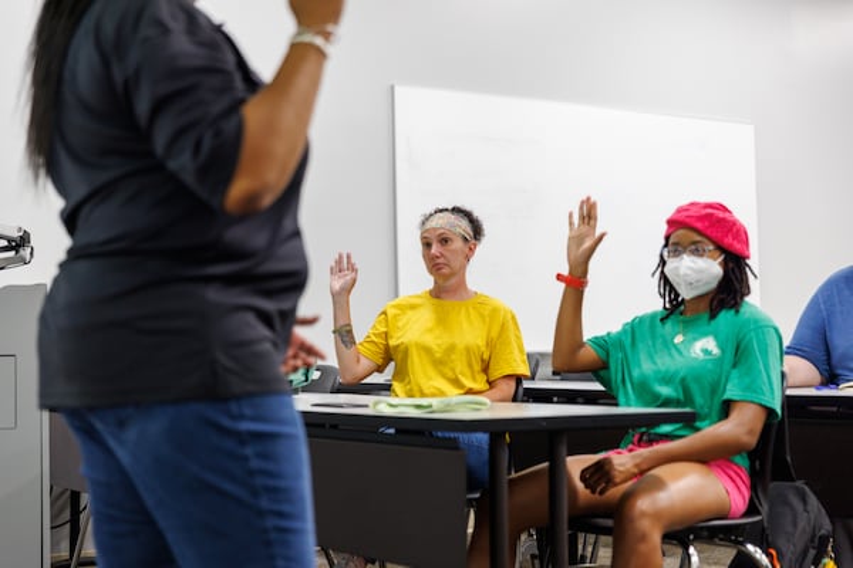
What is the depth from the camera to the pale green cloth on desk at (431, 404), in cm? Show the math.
Opposite edges: (371, 407), (491, 403)
Real size across the view: about 23.9 cm
Size in pixels = sqrt((491 - 371)^2 + (407 - 403)^2) = 120 px
Focal length: about 1050 px
Depth = focal length * real size / size in pixels = 1050 * 23.9 / 120 = 209.1 cm
